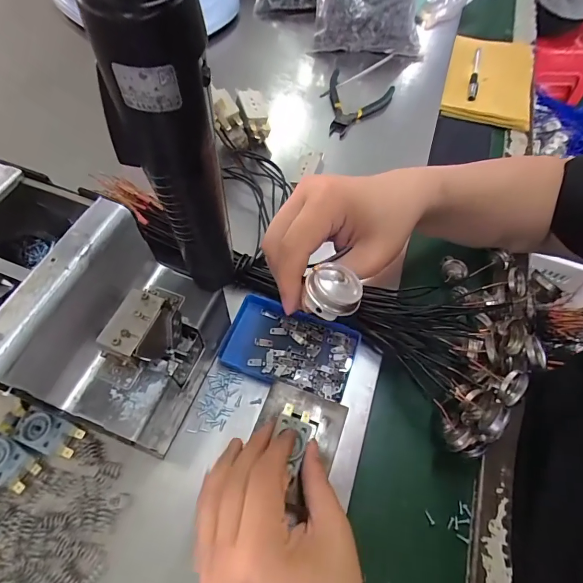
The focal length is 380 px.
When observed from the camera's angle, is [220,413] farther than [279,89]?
No

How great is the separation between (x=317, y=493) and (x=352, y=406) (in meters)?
0.093

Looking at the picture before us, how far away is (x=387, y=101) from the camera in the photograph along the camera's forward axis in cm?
54.2

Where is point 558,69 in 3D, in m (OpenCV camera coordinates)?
(0.906, -0.751, 1.282)

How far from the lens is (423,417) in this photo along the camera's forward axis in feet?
1.130

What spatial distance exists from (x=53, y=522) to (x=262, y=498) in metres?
0.170

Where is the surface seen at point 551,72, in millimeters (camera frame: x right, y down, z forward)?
(880, -739, 1280)

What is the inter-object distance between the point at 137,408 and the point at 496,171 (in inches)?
14.71

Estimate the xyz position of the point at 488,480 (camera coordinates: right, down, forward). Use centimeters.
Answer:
(16.9, 16.2, 32.3)

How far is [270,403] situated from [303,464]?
0.179 feet

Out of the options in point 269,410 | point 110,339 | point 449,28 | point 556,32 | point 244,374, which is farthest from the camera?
point 556,32

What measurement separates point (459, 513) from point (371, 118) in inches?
18.89

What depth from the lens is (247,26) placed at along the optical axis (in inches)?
25.95

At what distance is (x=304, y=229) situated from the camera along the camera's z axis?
0.751 feet

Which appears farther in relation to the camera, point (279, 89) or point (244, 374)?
point (279, 89)

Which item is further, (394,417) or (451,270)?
(451,270)

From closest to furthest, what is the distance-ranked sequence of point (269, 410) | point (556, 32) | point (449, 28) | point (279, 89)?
1. point (269, 410)
2. point (279, 89)
3. point (449, 28)
4. point (556, 32)

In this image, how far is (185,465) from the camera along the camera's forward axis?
12.53 inches

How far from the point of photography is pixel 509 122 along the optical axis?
21.64 inches

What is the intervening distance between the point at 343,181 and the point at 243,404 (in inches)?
7.88

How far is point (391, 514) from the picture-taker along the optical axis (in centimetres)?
31.0

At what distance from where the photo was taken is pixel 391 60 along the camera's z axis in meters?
0.608

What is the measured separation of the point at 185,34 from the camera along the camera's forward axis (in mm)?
126
